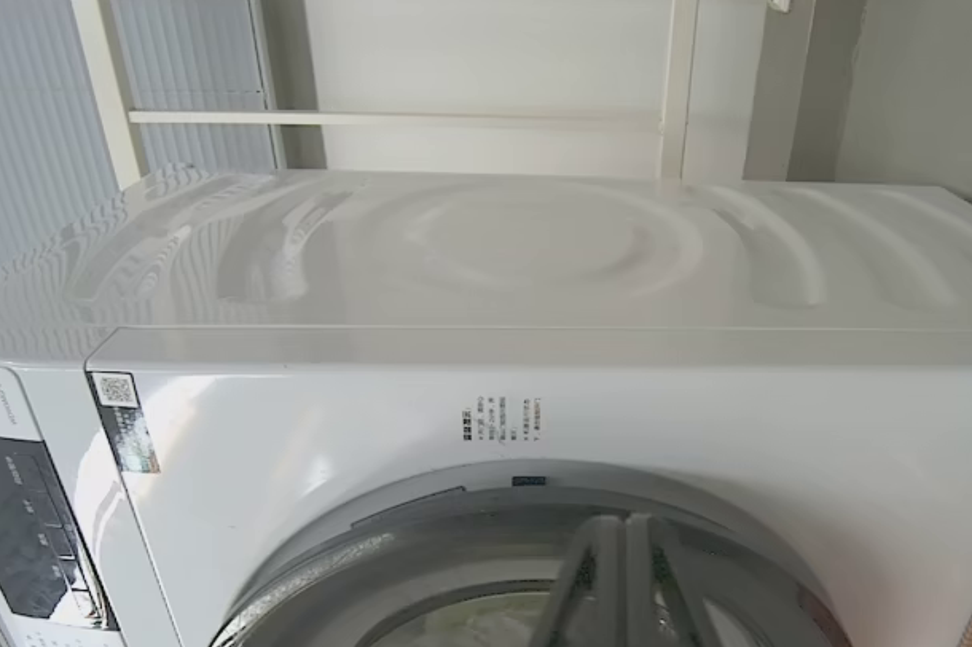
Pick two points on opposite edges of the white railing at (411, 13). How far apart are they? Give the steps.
Physical span ≈ 73.3 cm
Opposite edges: (74, 13), (697, 13)
Span in pixels = 697 − 74 = 623 px
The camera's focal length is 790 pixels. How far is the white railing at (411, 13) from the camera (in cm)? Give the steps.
Depth = focal length × physical span / span in pixels = 790 × 73.3 / 623 = 92.9 cm
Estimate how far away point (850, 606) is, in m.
0.53
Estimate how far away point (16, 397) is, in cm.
42.5
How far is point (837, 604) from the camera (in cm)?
52.6
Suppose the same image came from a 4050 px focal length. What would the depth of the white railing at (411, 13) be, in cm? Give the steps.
Depth = focal length × physical span / span in pixels = 4050 × 73.3 / 623 = 476.5 cm
